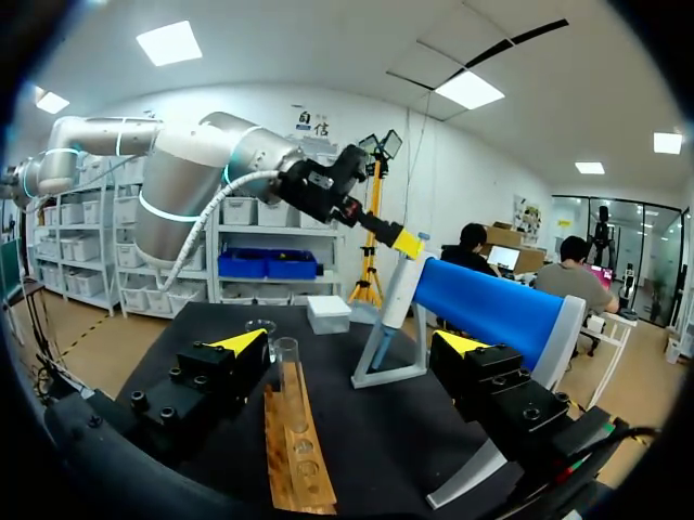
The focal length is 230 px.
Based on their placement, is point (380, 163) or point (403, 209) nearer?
point (380, 163)

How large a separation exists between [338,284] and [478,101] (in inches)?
101.82

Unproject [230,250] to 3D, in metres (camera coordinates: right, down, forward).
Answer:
(-1.213, -0.024, 2.066)

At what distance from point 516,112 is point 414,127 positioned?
4.623 ft

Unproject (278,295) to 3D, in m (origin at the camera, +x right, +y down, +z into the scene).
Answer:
(-0.696, 0.398, 2.066)

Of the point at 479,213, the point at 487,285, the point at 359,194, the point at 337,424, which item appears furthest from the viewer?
the point at 479,213

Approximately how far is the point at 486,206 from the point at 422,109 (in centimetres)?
178.9

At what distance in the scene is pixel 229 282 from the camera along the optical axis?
1.993m

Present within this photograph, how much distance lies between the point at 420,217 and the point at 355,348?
8.197 feet

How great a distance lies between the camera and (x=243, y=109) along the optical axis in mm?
1969

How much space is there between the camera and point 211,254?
167.7cm

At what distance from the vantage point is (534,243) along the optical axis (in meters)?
3.755

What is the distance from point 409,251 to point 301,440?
0.248m

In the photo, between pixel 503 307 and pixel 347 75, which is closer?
pixel 503 307

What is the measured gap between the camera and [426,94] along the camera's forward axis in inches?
82.78

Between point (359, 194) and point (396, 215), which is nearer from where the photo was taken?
point (359, 194)

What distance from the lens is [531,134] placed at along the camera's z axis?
2.223 m

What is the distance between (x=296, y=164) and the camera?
270 millimetres

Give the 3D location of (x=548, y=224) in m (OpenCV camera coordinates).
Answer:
(4.707, -0.680, 3.955)

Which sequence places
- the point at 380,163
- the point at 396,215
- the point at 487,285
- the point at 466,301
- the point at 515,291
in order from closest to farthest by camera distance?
the point at 515,291
the point at 487,285
the point at 466,301
the point at 380,163
the point at 396,215

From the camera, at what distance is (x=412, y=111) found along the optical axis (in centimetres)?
254.8

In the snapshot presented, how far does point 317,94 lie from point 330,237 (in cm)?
170.8

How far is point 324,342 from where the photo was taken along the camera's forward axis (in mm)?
554
